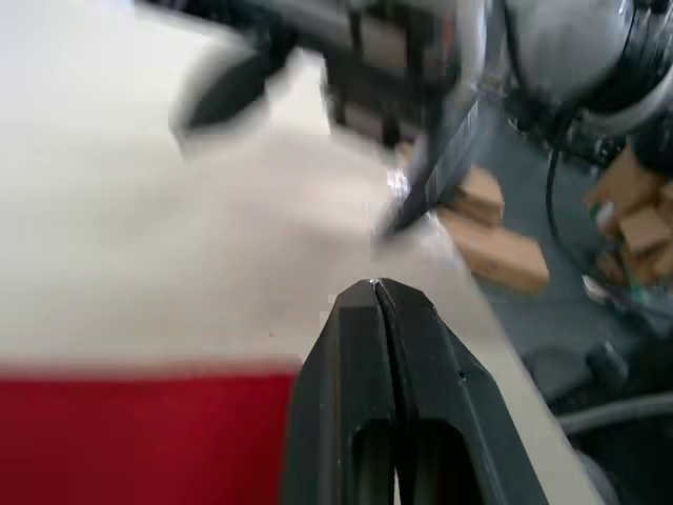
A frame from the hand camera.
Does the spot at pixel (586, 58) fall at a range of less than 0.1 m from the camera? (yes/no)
no
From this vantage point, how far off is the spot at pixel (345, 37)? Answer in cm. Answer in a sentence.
The distance between the lens and the spot at pixel (345, 37) is 14.6 cm.
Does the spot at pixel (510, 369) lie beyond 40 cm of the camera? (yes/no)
no
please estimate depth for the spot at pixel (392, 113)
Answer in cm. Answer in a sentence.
The depth of the spot at pixel (392, 113) is 15.6 cm.
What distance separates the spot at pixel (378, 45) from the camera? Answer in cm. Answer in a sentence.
The spot at pixel (378, 45) lies at roughly 14.3 cm from the camera.
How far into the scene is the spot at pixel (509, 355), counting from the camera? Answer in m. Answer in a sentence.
The camera sees the spot at pixel (509, 355) at a depth of 0.208 m.
